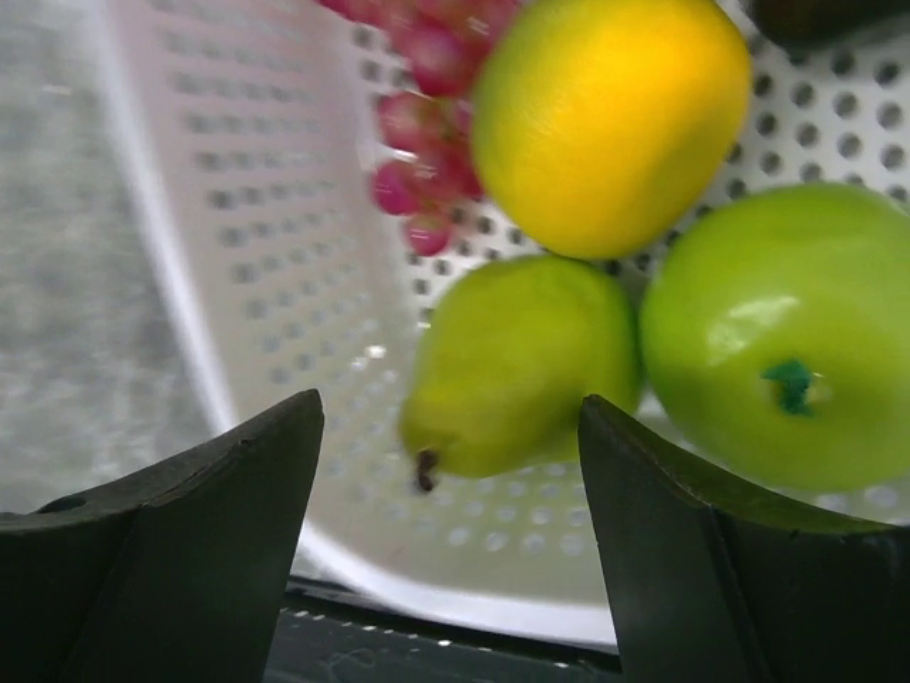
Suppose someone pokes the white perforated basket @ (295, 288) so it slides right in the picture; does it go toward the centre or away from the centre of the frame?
Toward the centre
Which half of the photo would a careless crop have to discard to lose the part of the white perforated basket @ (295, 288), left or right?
Left
